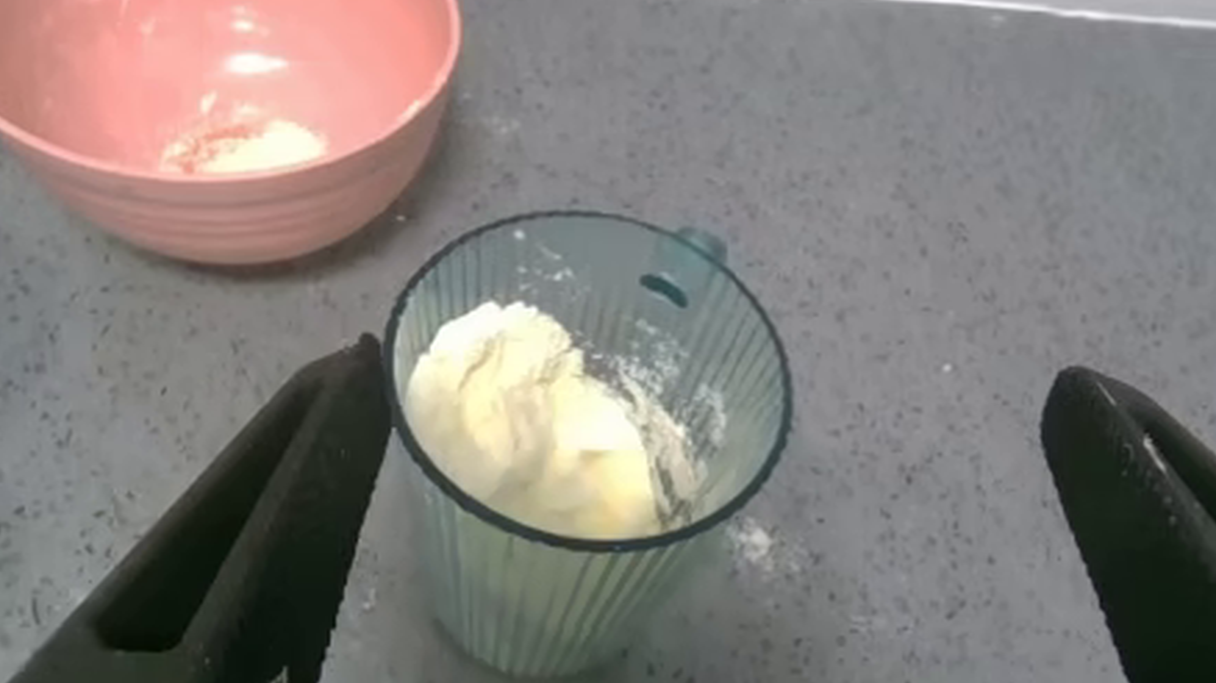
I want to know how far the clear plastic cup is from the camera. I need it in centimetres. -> Approximately 22.4 cm.
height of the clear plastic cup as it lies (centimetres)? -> Approximately 10.2 cm.
